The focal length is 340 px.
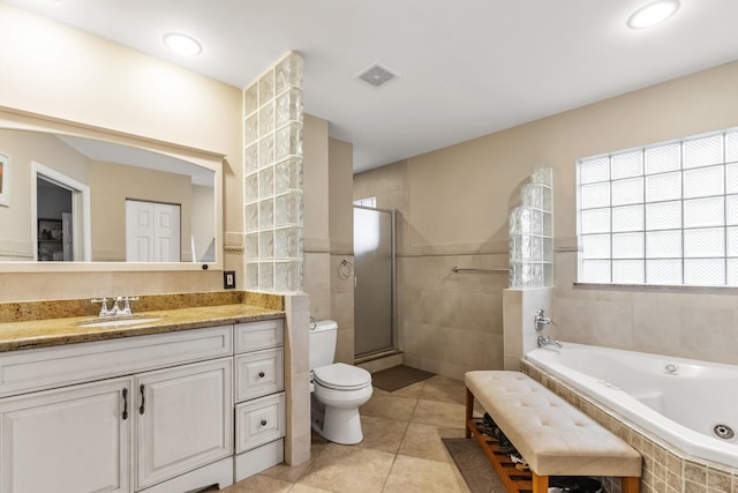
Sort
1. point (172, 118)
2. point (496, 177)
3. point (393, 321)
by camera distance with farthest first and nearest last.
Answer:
point (393, 321) → point (496, 177) → point (172, 118)

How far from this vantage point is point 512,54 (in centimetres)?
207

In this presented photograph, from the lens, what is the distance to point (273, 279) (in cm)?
213

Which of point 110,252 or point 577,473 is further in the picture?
point 110,252

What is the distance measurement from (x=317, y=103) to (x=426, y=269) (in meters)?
2.03

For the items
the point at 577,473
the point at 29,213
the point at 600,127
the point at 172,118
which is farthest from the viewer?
the point at 600,127

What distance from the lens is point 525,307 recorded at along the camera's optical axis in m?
2.44

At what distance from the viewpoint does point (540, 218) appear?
2.72 meters

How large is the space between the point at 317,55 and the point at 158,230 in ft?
4.76

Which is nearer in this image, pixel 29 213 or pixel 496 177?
pixel 29 213

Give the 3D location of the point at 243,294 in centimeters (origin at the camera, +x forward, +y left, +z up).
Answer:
(233, 85, -33)

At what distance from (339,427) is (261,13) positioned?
244 cm

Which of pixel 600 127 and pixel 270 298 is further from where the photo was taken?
pixel 600 127

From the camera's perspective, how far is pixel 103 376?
4.77 ft

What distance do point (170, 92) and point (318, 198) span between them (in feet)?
4.11

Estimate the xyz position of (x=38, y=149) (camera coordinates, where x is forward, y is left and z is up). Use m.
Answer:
(1.77, 1.71, 0.50)

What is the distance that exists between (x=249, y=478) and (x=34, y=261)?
62.1 inches

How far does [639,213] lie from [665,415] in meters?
1.37

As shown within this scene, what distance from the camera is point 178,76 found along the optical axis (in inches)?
86.0

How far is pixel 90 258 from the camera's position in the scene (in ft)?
6.18

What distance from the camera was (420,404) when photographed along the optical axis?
283 centimetres

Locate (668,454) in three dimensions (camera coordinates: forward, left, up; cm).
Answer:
(129, -113, -78)

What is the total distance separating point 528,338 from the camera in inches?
97.7
